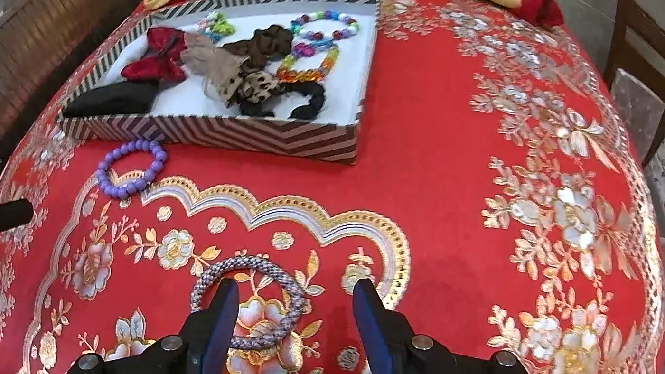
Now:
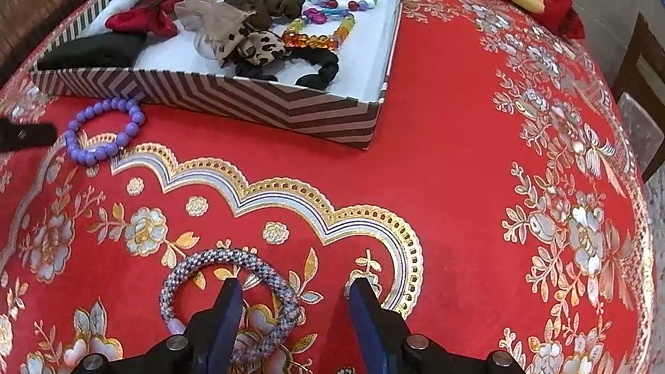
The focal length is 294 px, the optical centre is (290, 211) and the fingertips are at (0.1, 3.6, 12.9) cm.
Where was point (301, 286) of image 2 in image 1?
[306, 281]
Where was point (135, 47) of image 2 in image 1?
[150, 93]
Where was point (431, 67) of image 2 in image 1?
[410, 82]
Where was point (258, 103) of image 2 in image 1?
[259, 136]
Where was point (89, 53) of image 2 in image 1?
[109, 101]
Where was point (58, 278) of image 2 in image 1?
[100, 295]
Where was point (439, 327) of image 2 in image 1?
[428, 309]
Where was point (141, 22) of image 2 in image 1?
[153, 71]
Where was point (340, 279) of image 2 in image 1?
[338, 273]
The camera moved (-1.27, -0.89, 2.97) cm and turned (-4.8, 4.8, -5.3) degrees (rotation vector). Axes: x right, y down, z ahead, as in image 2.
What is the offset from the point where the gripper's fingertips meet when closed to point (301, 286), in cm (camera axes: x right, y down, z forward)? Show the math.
In image 1: (306, 281)
Lens distortion: small
With the camera's turn undone = (306, 281) rotated by (4.8, -4.8, 5.3) degrees = (276, 255)
Parallax in y = 255 − 286 = -31 px
Pixels from centre = 255 − 211 = 44 px
Depth = (focal length × move down − pixels from centre × move ahead) ÷ parallax = (294 × (-0.89) − 44 × 2.97) ÷ (-31) = (-261.66 − 130.68) ÷ (-31) = -392.34 ÷ (-31) = 12.7 cm
Right of the camera = (x − centre x) × depth ÷ focal length = (301 − 290) × 12.7 ÷ 294 = 0.5 cm
Down from the camera = (y − centre y) × depth ÷ focal length = (286 − 211) × 12.7 ÷ 294 = 3.2 cm
From the fingertips = (right, down, depth) − fingertips = (0.5, 3.2, 12.7) − (0.1, 3.6, 12.9) = (0.4, -0.4, -0.2) cm
If I closed now, would that point be between the fingertips? yes
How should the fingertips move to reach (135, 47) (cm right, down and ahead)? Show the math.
In image 1: (150, 93)
Lens distortion: too large to triangulate
Depth by eye ≈ 19.6 cm
Right of the camera ≈ -13.3 cm
Down from the camera ≈ -14.1 cm
From the fingertips = (right, down, depth) − fingertips = (-13.3, -14.1, 19.6) − (0.1, 3.6, 12.9) = (-13.4, -17.7, 6.7) cm
If I closed now, would that point be between the fingertips? no
